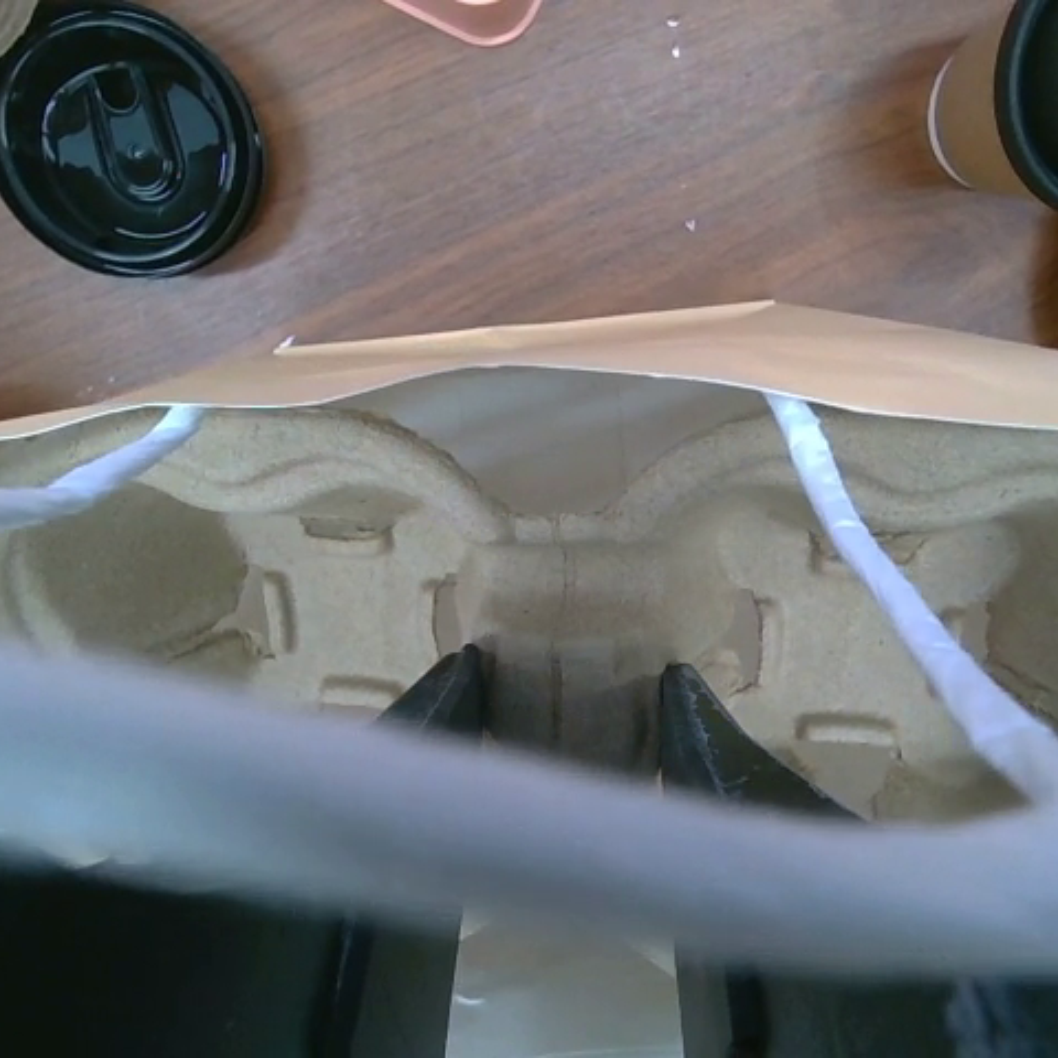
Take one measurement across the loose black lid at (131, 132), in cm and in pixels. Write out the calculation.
Physical span ≈ 8.9 cm
Edges: (40, 242), (202, 47)
Span in the image = √((202 − 40)² + (242 − 47)²) = 254 px
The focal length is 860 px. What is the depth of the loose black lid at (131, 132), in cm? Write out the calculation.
Depth = focal length × physical span / span in the image = 860 × 8.9 / 254 = 30.1 cm
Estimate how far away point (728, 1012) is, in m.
0.067
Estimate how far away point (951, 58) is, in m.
0.328
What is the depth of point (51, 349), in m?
0.347
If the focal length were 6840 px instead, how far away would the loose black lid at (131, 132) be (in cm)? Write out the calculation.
Depth = focal length × physical span / span in the image = 6840 × 8.9 / 254 = 239.7 cm
